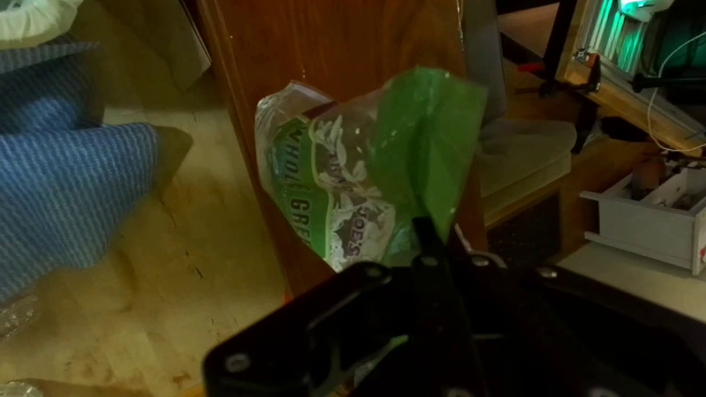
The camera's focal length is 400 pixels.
Tell me the distance from the camera to the counter @ column 331, row 38.
Answer: about 0.38 m
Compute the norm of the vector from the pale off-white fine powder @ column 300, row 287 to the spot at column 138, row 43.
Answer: pale off-white fine powder not visible
